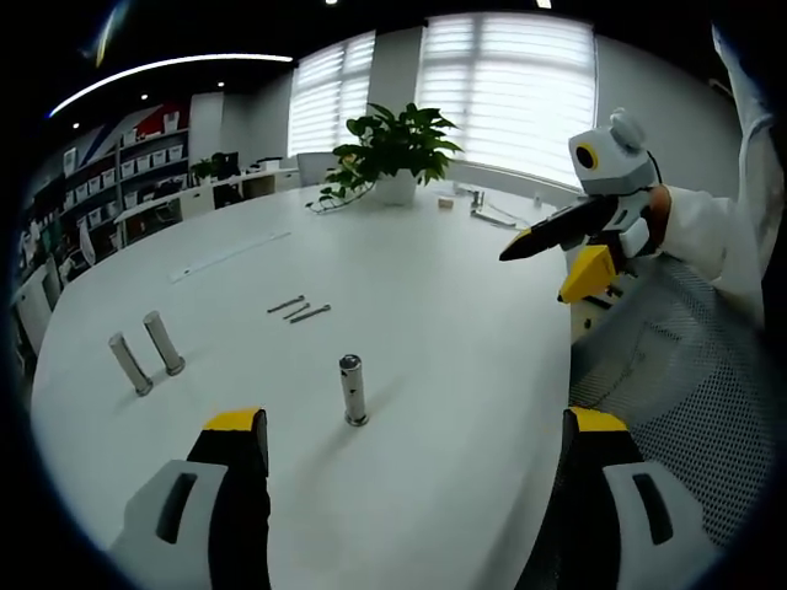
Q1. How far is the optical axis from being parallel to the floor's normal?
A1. 59 degrees

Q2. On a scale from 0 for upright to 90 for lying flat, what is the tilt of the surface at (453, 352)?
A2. 90 degrees

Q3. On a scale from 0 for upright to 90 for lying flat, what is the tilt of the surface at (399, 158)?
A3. 20 degrees

